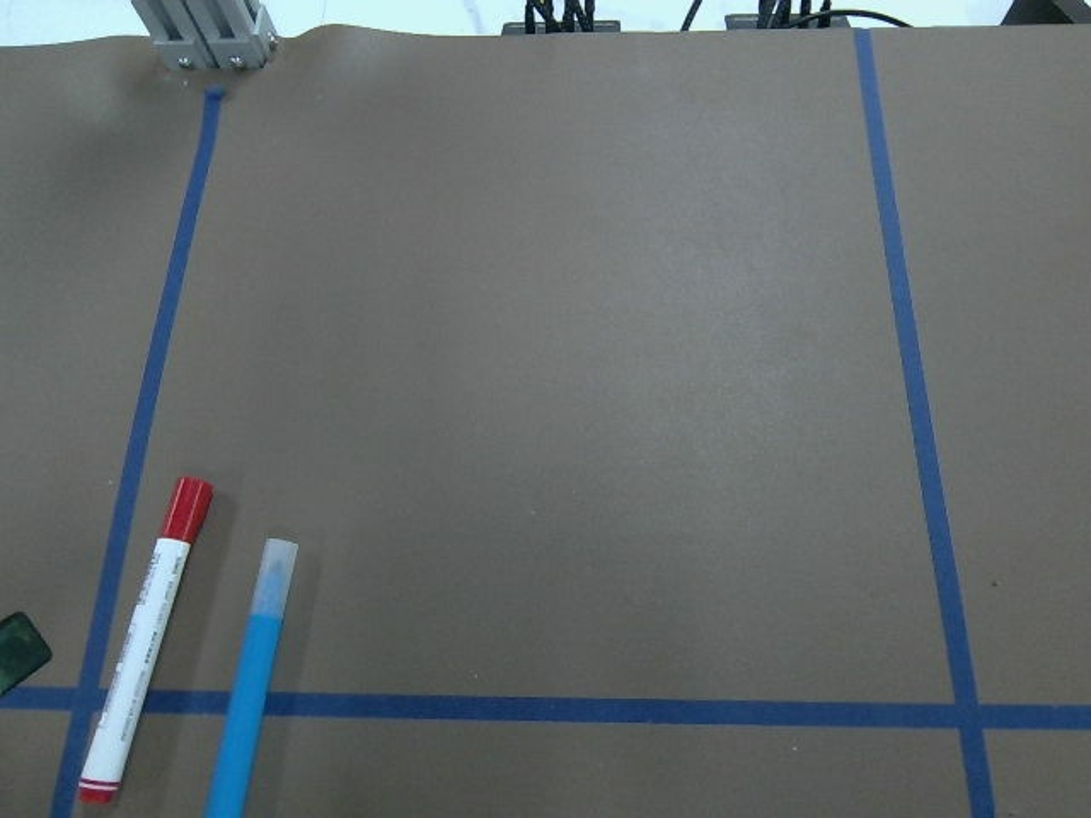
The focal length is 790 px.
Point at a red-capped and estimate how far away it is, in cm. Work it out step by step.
Pixel: (188, 510)
Endpoints: (177, 539), (198, 480)
Size in pixels = √((198 − 177)² + (539 − 480)²) = 63 px
Actual size ≈ 3.0 cm
Distance = focal length × actual size ÷ size in pixels = 790 × 3.0 ÷ 63 = 37.6 cm
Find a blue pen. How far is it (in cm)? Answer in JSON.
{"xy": [278, 561], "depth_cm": 37.1}
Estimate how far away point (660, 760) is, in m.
0.340
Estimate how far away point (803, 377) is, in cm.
40.5
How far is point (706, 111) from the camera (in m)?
0.471
